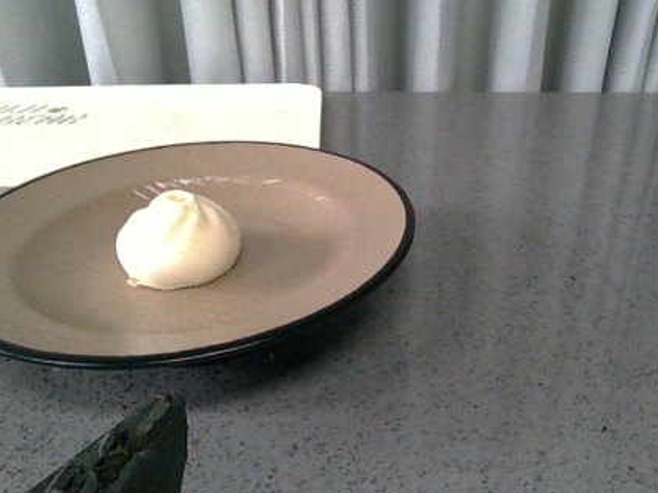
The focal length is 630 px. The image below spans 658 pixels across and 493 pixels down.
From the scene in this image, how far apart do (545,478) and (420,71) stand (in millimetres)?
584

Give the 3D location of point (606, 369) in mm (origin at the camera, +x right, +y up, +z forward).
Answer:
(130, -58, 281)

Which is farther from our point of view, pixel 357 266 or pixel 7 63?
pixel 7 63

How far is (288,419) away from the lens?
26.1cm

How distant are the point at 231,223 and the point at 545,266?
186 mm

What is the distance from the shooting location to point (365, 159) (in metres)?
0.533

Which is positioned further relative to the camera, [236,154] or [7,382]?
[236,154]

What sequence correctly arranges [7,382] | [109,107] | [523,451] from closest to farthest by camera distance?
[523,451]
[7,382]
[109,107]

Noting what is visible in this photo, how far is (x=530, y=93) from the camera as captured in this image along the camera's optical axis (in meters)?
0.714

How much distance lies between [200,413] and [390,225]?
0.128m

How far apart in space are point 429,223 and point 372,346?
14.2 cm

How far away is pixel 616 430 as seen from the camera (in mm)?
247

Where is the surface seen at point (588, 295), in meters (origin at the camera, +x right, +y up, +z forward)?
(0.144, -0.027, 0.337)

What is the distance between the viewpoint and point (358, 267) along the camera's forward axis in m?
0.294

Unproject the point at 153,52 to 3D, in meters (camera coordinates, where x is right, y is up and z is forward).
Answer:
(-0.201, 0.223, 0.744)

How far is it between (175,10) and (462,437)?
0.628 m

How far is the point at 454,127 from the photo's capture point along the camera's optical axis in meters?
0.609

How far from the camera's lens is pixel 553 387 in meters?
0.273

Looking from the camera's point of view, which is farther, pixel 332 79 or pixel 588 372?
pixel 332 79

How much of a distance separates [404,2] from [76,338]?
579 millimetres

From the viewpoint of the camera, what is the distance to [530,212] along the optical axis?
433mm

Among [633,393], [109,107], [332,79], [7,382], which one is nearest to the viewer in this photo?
[633,393]

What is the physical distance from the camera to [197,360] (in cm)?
23.4
